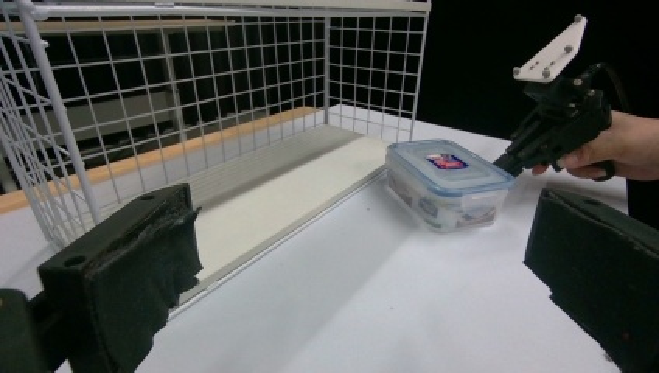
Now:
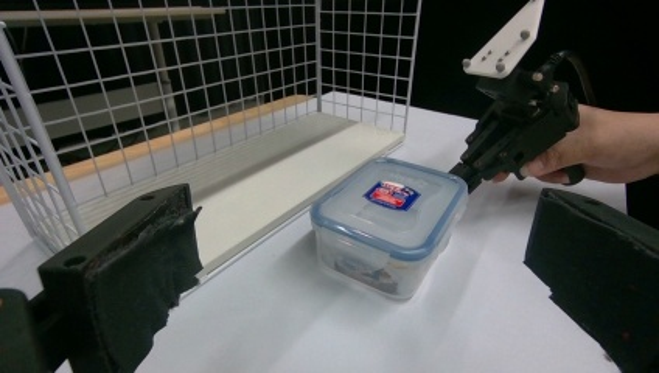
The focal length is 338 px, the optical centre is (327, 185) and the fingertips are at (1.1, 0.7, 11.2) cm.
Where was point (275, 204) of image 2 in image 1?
[283, 214]
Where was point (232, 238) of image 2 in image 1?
[241, 246]
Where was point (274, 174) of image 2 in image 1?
[282, 185]
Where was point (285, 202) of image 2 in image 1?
[292, 212]
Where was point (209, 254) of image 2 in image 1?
[218, 261]
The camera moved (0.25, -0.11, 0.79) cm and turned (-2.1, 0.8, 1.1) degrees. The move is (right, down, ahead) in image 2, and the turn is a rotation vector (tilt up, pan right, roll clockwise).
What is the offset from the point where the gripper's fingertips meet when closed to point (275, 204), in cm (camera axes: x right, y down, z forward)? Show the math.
Same point in image 1: (283, 214)
Lens distortion: small
Without the rotation = (283, 214) rotated by (2.1, -0.8, -1.1) degrees = (279, 202)
Shift in x = 279 - 275 = 4 px, too small to triangulate
Depth by eye ≈ 31.6 cm
Right of the camera = (x - centre x) · depth / focal length = (275 - 327) · 31.6 / 338 = -4.9 cm
Down from the camera = (y - centre y) · depth / focal length = (204 - 185) · 31.6 / 338 = 1.8 cm
Offset = (right, down, depth) - fingertips = (-4.9, 1.8, 31.6) - (1.1, 0.7, 11.2) = (-6.0, 1.1, 20.4) cm
Would closing now pinch that exact spot? no
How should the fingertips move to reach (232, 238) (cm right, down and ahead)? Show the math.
Same point in image 1: (241, 246)
Lens distortion: small
Without the rotation = (241, 246) rotated by (2.1, -0.8, -1.1) degrees = (238, 235)
Shift in x = 238 - 232 = 6 px, too small to triangulate
Depth by eye ≈ 27.1 cm
Right of the camera = (x - centre x) · depth / focal length = (232 - 327) · 27.1 / 338 = -7.6 cm
Down from the camera = (y - centre y) · depth / focal length = (238 - 185) · 27.1 / 338 = 4.2 cm
Offset = (right, down, depth) - fingertips = (-7.6, 4.2, 27.1) - (1.1, 0.7, 11.2) = (-8.7, 3.5, 15.9) cm
Would closing now pinch that exact spot? no
